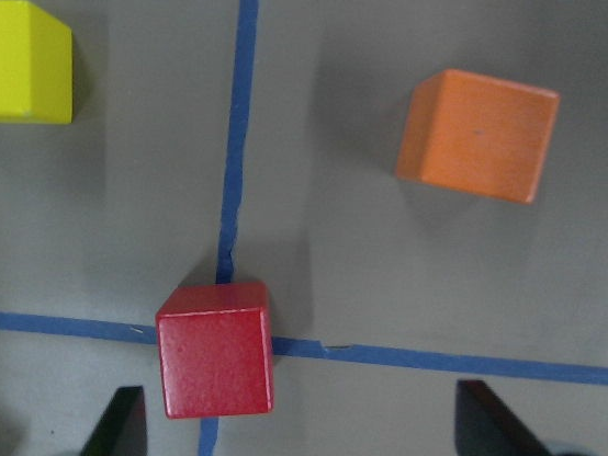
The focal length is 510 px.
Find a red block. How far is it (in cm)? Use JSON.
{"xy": [214, 335], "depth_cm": 22.2}
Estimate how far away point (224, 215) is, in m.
0.27
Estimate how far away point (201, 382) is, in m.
0.22
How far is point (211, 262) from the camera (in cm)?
26.9
